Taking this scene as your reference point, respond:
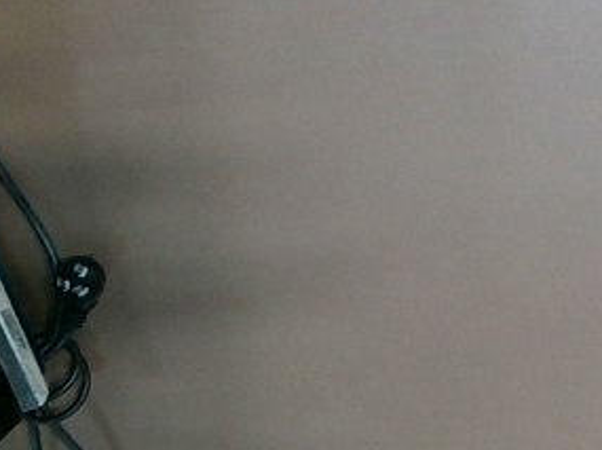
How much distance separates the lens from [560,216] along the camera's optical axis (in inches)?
22.67

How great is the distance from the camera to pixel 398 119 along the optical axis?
0.579 meters

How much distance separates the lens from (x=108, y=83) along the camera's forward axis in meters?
0.608

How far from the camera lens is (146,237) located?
2.080ft

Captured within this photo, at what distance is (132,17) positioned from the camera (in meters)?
0.593

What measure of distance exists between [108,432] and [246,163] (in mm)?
244

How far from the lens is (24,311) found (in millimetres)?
661

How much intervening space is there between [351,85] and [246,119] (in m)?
0.079

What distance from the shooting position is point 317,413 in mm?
649

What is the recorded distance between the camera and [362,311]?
24.44 inches

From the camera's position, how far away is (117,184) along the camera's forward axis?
2.056ft

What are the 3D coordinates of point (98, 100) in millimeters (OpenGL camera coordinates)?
(-140, 89, -612)

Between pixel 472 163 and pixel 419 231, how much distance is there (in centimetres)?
6.3

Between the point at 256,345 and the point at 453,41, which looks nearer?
the point at 453,41

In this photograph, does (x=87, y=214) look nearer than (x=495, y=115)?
No

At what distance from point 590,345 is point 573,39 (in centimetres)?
23.0

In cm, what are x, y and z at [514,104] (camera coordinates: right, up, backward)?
(15.0, 8.5, -56.2)

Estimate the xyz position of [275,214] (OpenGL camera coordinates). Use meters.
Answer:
(-0.016, 0.008, -0.613)

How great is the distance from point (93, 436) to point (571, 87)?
0.453m

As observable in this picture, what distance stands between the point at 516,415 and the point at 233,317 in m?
0.229

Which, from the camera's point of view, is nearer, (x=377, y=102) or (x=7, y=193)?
(x=377, y=102)
